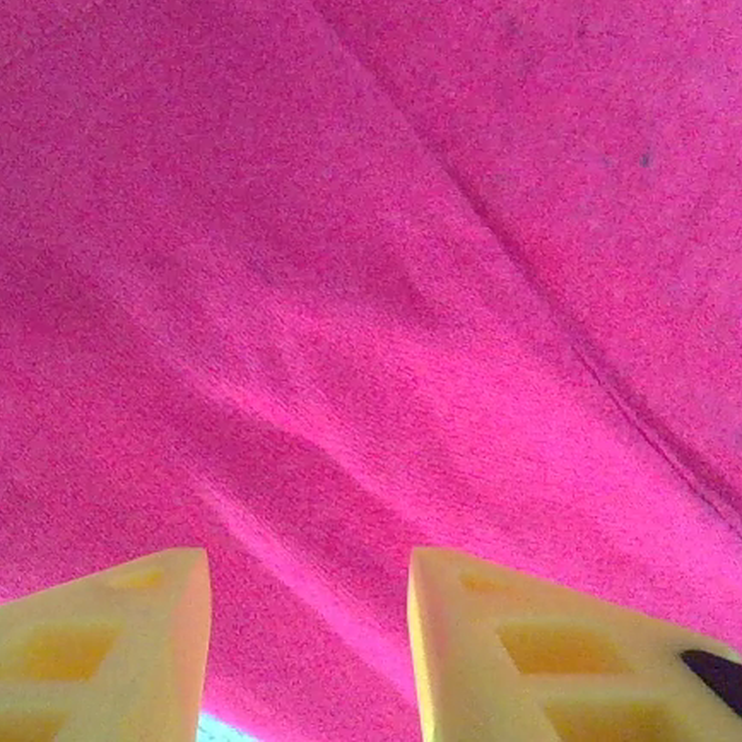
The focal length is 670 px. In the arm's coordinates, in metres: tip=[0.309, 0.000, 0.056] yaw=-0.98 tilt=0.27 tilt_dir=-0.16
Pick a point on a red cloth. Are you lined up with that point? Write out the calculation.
Red cloth: at (303, 250)
Where the gripper would land: (270, 461)
Gap right in the image ≈ 0.007 m
Gap up in the image ≈ 0.041 m
Image right, in the arm's axes = (cos(yaw), sin(yaw)) = (cos(-0.98), sin(-0.98)) = (0.557, -0.830)
Image up, in the arm's axes = (-sin(yaw), cos(yaw)) = (0.830, 0.557)
Move = gap right × image right + gap up × image up = 0.007 × (0.557, -0.830) + 0.041 × (0.830, 0.557) = (0.038, 0.017) m
New position = tip + move = (0.309, 0.000) + (0.038, 0.017) = (0.347, 0.017) m
Length of the move = √(0.038² + 0.017²) = 0.042 m
Lined up (within 0.02 m)? 0.042 ≥ 0.02, so no
